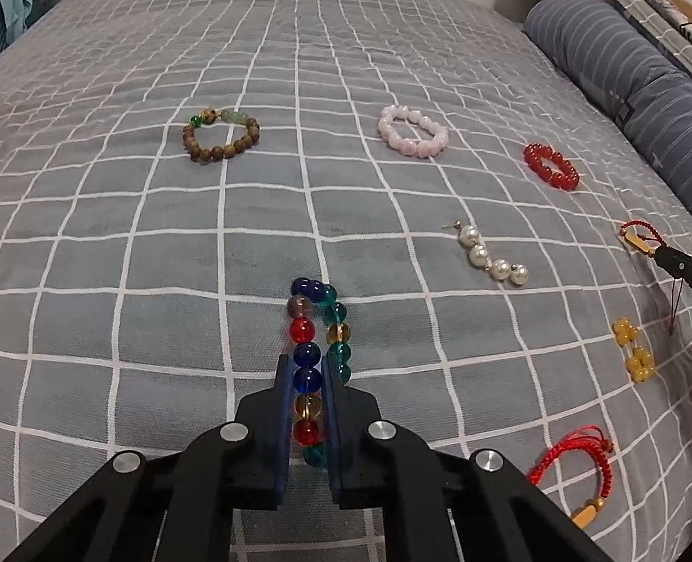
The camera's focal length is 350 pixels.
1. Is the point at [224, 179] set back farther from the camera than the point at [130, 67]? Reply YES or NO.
NO
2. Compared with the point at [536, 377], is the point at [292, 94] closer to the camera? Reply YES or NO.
NO
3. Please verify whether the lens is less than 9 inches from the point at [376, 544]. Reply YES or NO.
YES
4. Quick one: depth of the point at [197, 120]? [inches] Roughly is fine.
approximately 9 inches
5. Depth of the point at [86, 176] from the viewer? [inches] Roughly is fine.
approximately 7 inches
